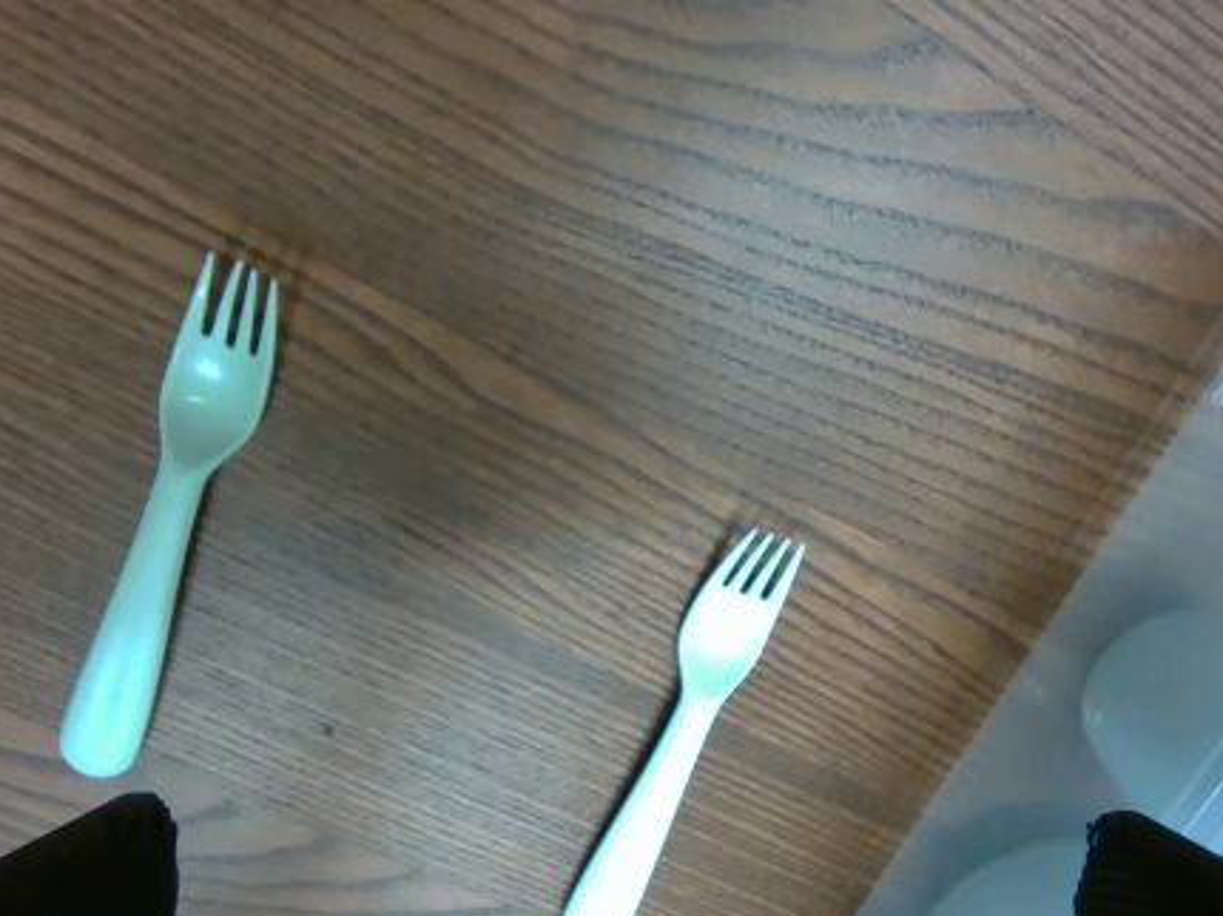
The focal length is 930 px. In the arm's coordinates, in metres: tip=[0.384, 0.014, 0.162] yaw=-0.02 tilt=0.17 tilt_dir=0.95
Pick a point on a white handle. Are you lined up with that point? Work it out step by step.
White handle: at (115, 684)
Where the gripper would land: (572, 448)
Offset right in the image ≈ -0.130 m
Offset up in the image ≈ -0.065 m
Image right, in the arm's axes = (cos(yaw), sin(yaw)) = (cos(-0.02), sin(-0.02)) = (1.000, -0.020)
Image up, in the arm's axes = (-sin(yaw), cos(yaw)) = (0.020, 1.000)
Move = offset right * image right + offset up * image up = -0.130 * (1.000, -0.020) + (-0.065) * (0.020, 1.000) = (-0.131, -0.062) m
New position = tip + move = (0.384, 0.014) + (-0.131, -0.062) = (0.253, -0.048) m
Distance to move = sqrt((-0.131)^2 + (-0.062)^2) = 0.145 m
Lined up (within 0.02 m)? 0.145 >= 0.02, so no
